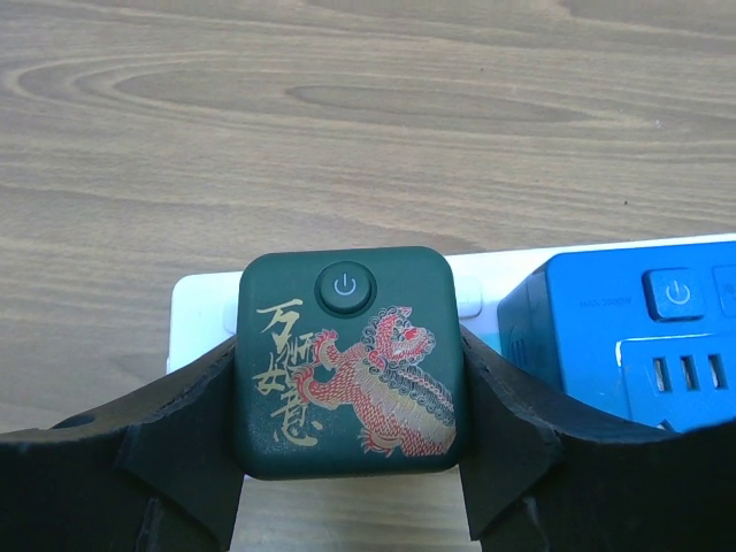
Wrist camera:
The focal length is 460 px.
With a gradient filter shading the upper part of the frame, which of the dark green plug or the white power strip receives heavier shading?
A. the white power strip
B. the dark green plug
A. the white power strip
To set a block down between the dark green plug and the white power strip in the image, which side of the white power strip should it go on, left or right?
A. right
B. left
A. right
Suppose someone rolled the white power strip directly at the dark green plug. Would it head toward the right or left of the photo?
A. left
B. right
B. right
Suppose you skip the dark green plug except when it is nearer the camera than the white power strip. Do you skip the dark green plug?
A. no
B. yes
A. no
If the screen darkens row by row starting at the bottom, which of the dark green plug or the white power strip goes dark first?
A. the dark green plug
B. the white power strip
A. the dark green plug
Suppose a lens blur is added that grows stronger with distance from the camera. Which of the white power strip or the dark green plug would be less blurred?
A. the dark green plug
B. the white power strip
A. the dark green plug
